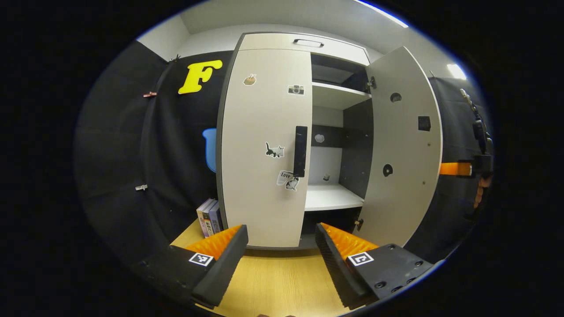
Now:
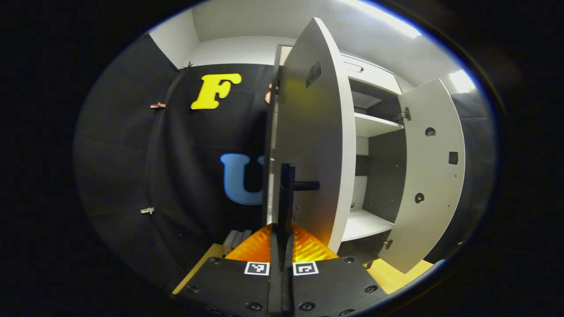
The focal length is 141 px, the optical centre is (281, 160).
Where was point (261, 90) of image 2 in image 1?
hidden
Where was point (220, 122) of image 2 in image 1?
[203, 102]
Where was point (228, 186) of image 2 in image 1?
[209, 158]
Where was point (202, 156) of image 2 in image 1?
[188, 133]
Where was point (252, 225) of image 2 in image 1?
hidden
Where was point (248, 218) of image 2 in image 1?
hidden
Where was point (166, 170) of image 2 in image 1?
[159, 148]
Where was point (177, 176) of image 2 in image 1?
[168, 152]
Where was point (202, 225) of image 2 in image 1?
[189, 194]
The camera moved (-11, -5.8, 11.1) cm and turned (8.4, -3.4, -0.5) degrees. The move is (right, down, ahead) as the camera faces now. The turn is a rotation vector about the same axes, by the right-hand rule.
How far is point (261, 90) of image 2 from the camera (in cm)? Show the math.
In image 1: hidden, so can't triangulate
Depth by eye ≈ 69.8 cm
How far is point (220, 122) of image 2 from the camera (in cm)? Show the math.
In image 1: (203, 102)
Lens distortion: too large to triangulate
Depth by eye ≈ 65.8 cm
